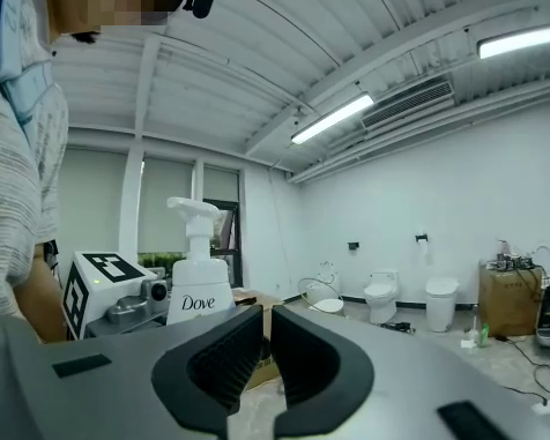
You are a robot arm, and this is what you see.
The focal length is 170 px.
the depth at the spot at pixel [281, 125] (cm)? 215 centimetres
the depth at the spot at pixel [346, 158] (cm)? 277 centimetres
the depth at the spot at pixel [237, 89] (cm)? 169 centimetres
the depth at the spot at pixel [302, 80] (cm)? 162 centimetres
